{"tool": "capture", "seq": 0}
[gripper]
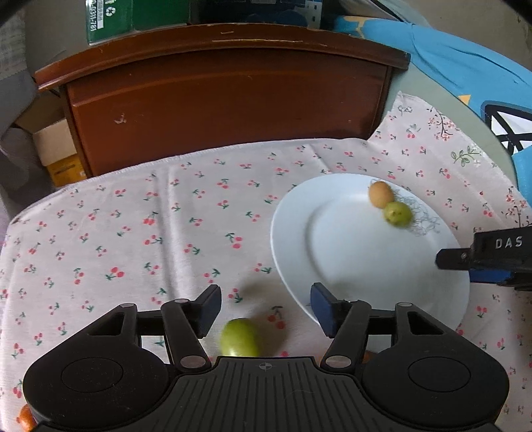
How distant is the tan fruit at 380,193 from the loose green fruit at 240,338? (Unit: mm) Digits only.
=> 201
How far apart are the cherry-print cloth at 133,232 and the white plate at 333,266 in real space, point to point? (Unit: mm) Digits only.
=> 185
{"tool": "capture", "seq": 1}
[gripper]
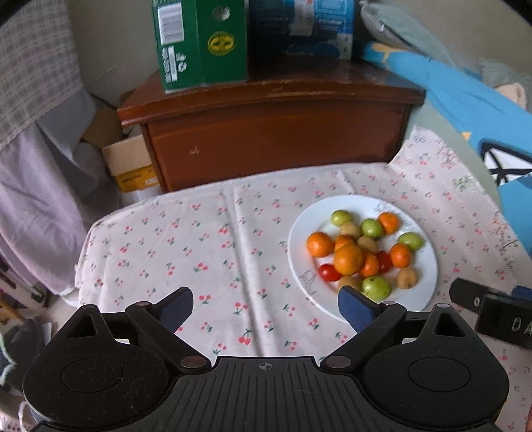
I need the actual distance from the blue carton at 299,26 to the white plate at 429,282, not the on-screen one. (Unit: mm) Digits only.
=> 551
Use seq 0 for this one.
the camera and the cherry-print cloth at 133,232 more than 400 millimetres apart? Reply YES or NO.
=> NO.
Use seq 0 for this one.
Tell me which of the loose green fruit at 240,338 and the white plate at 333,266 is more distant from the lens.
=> white plate
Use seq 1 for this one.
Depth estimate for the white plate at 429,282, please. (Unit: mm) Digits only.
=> 262
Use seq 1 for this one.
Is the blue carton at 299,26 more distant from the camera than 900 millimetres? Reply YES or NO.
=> NO.
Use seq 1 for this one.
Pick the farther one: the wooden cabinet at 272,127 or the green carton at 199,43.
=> wooden cabinet
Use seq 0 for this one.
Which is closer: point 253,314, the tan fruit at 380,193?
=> point 253,314
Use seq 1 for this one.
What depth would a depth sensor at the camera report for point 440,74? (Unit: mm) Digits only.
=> 276
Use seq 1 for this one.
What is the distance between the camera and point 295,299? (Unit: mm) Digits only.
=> 274
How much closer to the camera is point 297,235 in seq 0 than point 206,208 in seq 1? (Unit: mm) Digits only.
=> 155
